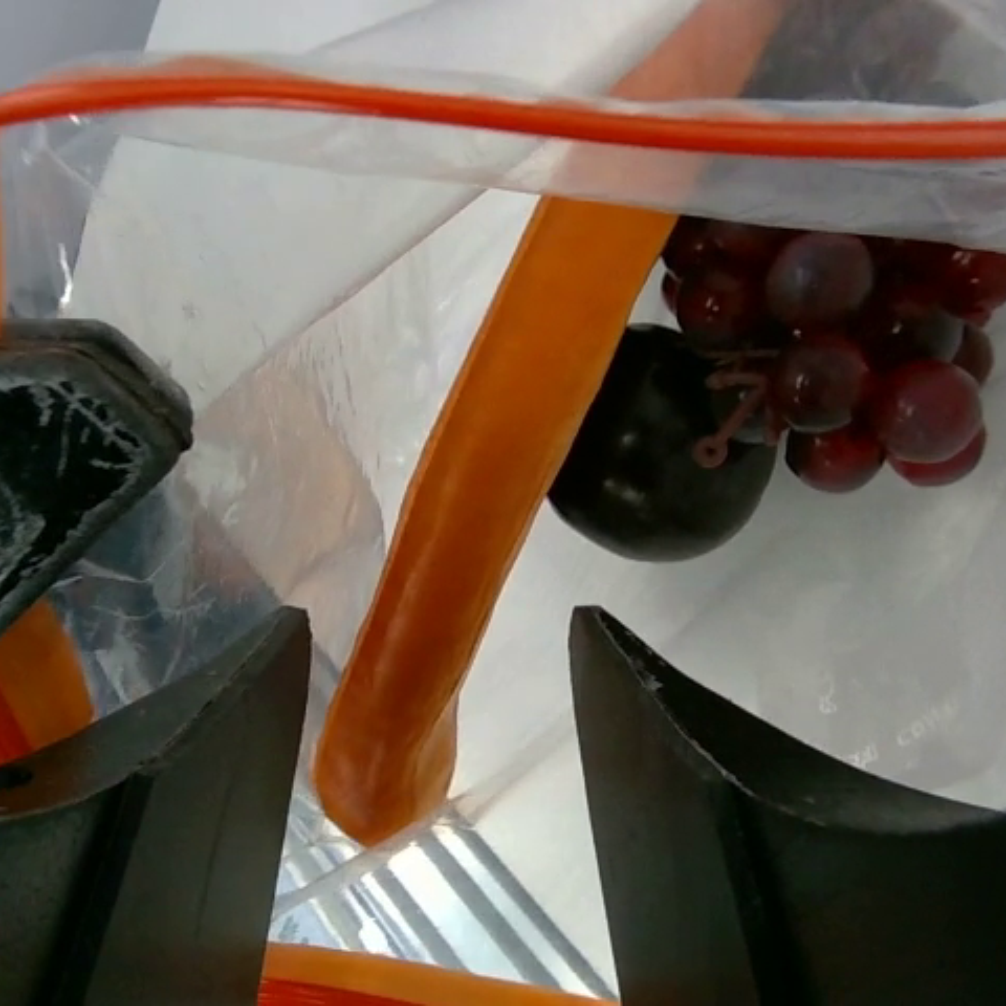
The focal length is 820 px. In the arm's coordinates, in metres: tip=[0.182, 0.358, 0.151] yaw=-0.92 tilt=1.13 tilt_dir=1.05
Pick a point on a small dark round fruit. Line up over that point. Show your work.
Small dark round fruit: at (833, 462)
Going straight down, the gripper lands at: (721, 614)
Error right in the image ≈ 0.050 m
Error up in the image ≈ 0.033 m
Image right, in the arm's axes = (cos(yaw), sin(yaw)) = (cos(-0.92), sin(-0.92)) = (0.606, -0.796)
Image up, in the arm's axes = (-sin(yaw), cos(yaw)) = (0.796, 0.606)
Move = error right · image right + error up · image up = 0.050 · (0.606, -0.796) + 0.033 · (0.796, 0.606) = (0.057, -0.020) m
New position = tip + move = (0.182, 0.358) + (0.057, -0.020) = (0.239, 0.338) m
Length of the move = √(0.057² + (-0.020)²) = 0.060 m
Already lined up (within 0.02 m)? 0.060 ≥ 0.02, so no
